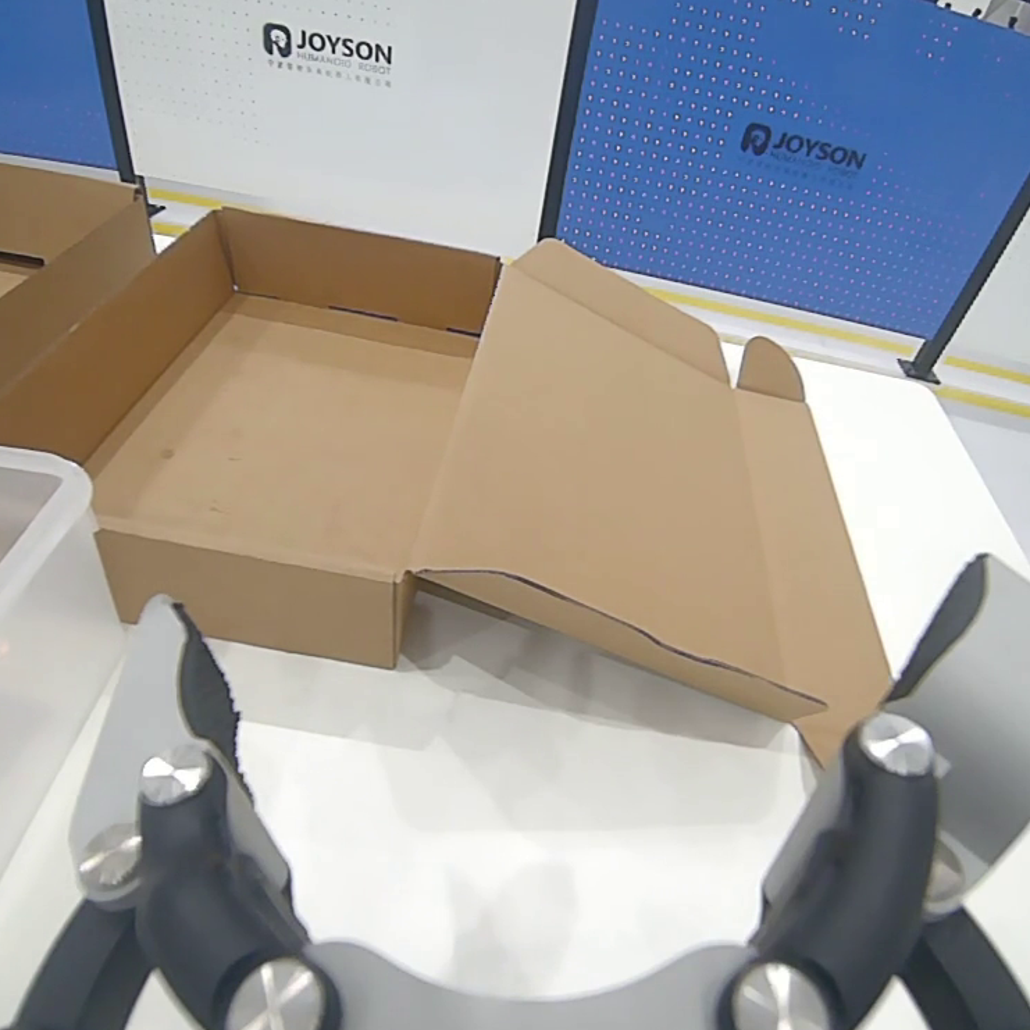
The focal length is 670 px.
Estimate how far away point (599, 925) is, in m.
0.257
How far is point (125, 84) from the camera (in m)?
2.071
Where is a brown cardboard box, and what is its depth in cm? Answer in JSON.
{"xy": [287, 413], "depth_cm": 42.8}
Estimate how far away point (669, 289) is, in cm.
237.3
